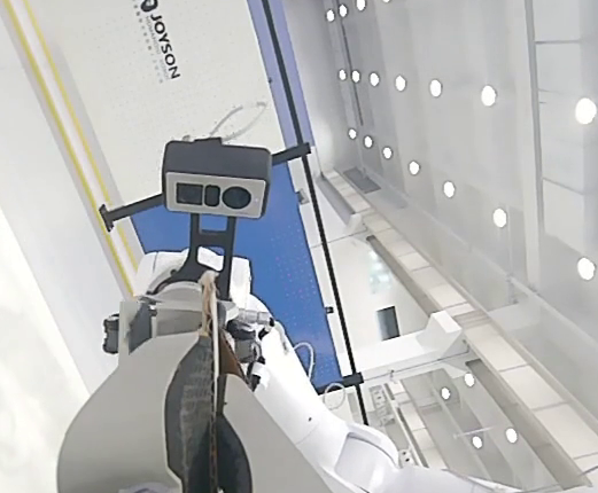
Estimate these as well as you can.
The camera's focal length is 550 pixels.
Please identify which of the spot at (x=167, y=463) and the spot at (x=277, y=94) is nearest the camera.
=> The spot at (x=167, y=463).
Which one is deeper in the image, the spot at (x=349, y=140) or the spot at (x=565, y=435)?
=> The spot at (x=349, y=140).
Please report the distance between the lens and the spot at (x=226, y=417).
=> 0.4 feet.
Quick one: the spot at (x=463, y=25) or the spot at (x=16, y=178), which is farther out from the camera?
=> The spot at (x=463, y=25).
